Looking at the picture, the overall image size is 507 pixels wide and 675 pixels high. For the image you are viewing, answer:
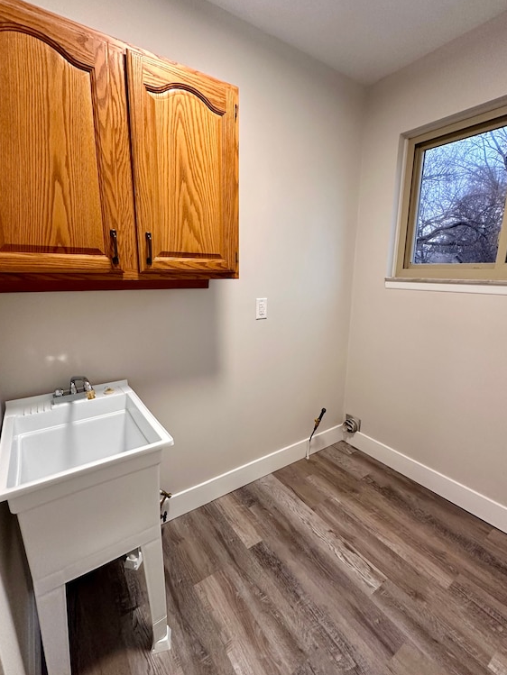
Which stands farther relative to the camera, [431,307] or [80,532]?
[431,307]

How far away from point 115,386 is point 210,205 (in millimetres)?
879

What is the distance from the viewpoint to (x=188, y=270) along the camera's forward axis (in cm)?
121

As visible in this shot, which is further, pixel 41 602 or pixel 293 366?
pixel 293 366

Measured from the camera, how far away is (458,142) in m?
1.71

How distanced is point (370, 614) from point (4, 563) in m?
1.31

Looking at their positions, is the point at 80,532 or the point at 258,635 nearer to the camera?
the point at 80,532

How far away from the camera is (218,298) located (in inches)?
64.5

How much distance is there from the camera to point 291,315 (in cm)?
196

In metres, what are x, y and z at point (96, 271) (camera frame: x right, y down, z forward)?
(-0.52, -0.22, 1.04)

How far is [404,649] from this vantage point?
112 cm

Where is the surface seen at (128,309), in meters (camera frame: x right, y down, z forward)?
(-0.56, -0.13, 1.40)

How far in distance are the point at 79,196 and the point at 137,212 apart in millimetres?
173

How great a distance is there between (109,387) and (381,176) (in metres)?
2.04

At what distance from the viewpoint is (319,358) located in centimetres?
219

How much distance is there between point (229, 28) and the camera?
1443mm

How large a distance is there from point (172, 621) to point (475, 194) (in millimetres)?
2494

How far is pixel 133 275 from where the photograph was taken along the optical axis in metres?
1.12

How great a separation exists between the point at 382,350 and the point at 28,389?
6.56ft

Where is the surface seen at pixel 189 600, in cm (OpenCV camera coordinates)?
(-26, 110, 129)

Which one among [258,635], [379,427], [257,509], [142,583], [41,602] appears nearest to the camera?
[41,602]

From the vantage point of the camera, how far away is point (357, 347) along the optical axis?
7.54 ft

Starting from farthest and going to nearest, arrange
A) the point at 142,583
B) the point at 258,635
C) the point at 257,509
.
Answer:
the point at 257,509, the point at 142,583, the point at 258,635
